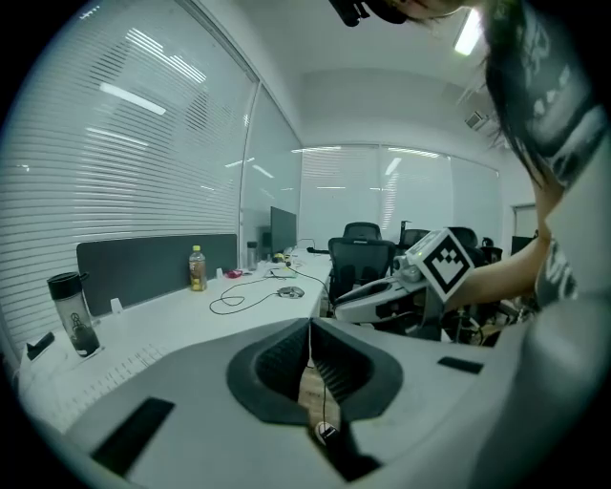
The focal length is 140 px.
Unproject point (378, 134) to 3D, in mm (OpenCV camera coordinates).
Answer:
(1075, -1652, 1713)

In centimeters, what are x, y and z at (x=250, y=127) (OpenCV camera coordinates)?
(-43.7, -91.2, 89.8)

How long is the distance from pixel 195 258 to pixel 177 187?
34.4 centimetres

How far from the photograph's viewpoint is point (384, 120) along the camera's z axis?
165.7cm

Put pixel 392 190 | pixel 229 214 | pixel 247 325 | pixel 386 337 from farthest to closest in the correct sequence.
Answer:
pixel 392 190 > pixel 229 214 > pixel 247 325 > pixel 386 337

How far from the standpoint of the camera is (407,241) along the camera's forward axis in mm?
1137

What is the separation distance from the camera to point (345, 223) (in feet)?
6.535

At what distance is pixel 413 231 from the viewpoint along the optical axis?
114.3 centimetres

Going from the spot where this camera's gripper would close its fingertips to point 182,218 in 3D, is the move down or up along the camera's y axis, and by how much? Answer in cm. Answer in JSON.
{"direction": "up", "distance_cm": 17.9}

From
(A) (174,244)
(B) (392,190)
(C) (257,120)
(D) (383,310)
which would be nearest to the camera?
(D) (383,310)

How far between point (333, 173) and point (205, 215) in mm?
1840

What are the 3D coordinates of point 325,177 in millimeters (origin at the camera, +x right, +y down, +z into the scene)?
(275, -1006, 2026)

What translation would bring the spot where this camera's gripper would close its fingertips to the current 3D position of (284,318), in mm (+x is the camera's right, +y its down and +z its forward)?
(-84, 196, 338)

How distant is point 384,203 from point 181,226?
2.149 meters

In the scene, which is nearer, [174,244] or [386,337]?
[386,337]

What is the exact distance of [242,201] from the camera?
0.962m

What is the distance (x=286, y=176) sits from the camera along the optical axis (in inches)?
64.63

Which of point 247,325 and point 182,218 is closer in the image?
point 247,325

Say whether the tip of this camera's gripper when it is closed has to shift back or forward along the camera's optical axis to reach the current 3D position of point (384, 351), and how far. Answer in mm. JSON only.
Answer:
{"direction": "back", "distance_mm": 57}

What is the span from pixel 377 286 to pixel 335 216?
189.2cm

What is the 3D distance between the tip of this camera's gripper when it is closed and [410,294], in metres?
0.128

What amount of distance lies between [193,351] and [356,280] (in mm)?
1259

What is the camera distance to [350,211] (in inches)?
77.14

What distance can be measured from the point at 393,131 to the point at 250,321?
2754mm

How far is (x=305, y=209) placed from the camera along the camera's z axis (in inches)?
84.17

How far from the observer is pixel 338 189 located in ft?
6.511

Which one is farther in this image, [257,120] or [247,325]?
[257,120]
